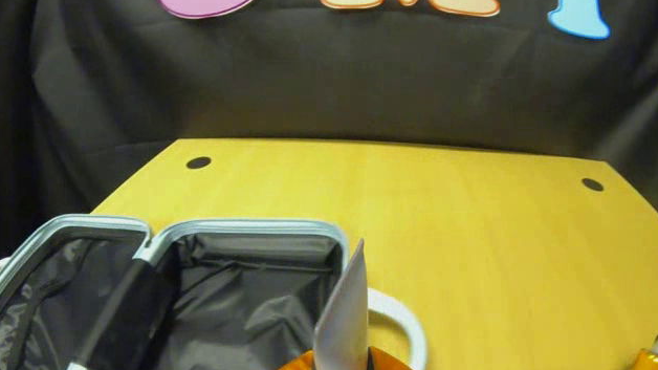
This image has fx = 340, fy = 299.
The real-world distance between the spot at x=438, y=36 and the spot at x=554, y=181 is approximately 40.4 cm.
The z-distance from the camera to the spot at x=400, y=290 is 35.8 cm.
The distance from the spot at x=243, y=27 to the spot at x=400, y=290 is 60.9 cm.
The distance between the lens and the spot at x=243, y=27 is 59.5 cm.
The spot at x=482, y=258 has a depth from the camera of 39.5 cm.
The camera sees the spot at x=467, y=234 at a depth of 44.2 cm.
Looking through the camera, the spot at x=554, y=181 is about 56.8 cm away.
